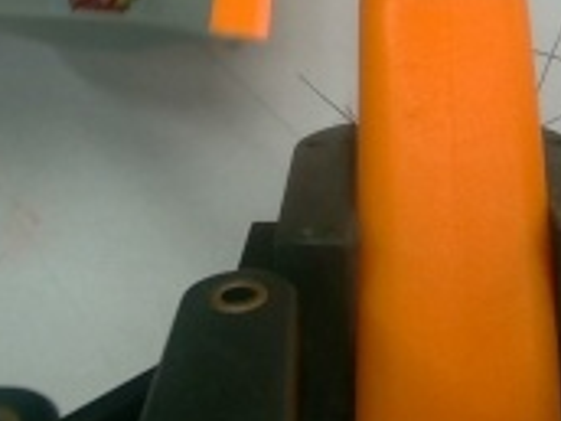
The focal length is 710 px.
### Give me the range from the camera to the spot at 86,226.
Around 25.0 cm.

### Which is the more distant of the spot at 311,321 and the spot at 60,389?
The spot at 60,389.

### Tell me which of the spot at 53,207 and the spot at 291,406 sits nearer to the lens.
The spot at 291,406.

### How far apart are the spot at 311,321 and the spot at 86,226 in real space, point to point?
Around 18.3 cm.

